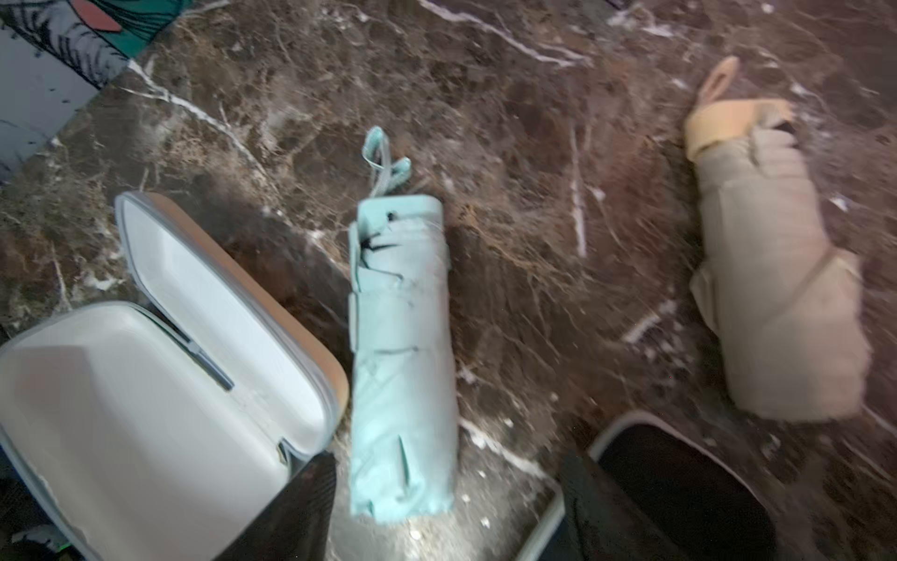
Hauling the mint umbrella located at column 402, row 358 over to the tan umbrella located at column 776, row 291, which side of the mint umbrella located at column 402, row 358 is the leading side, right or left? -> right
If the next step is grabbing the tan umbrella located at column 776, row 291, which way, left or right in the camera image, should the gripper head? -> right
